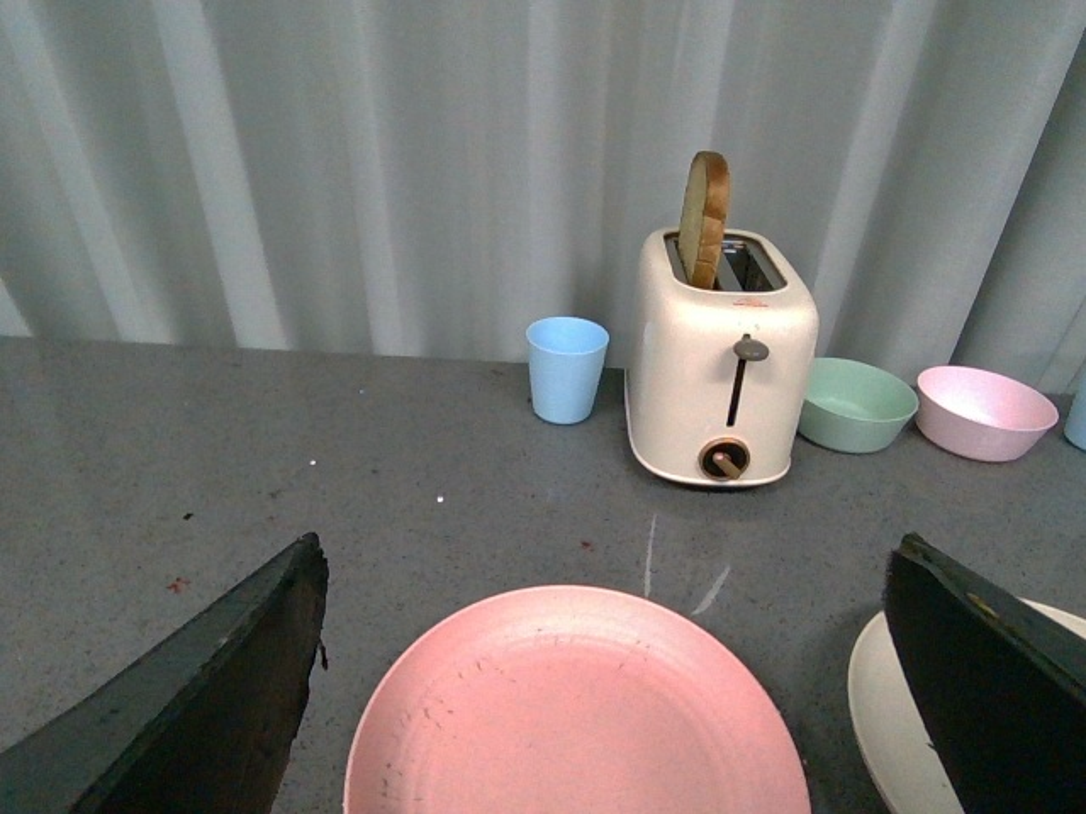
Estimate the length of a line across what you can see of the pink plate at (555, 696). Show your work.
Physical size ≈ 22.0 cm
Edges: (370, 699), (769, 699)
Size in pixels = 769 - 370 = 399 px
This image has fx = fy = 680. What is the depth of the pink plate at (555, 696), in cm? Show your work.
Distance = focal length · physical size / size in pixels = 680 · 22.0 / 399 = 37.5 cm
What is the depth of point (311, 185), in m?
0.704
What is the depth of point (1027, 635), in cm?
7.6
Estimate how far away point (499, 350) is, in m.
0.786
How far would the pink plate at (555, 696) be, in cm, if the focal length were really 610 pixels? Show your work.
Distance = focal length · physical size / size in pixels = 610 · 22.0 / 399 = 33.6 cm
